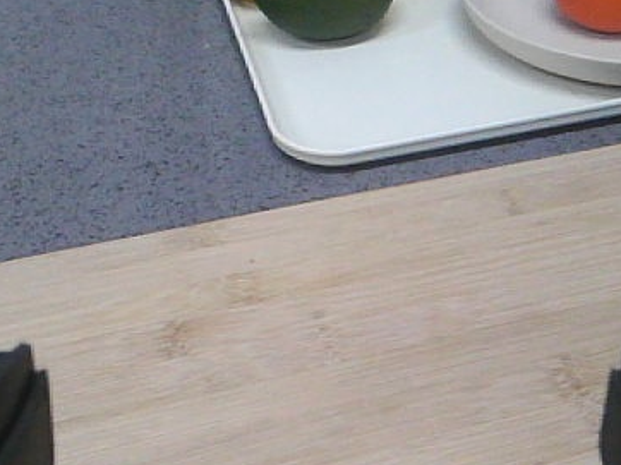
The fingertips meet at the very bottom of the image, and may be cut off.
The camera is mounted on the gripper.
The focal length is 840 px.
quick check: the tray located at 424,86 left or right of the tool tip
Right.
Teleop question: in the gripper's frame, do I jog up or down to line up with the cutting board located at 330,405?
Down.
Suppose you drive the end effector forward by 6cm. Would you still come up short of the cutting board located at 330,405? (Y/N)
Y.
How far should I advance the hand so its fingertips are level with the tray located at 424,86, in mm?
353mm.
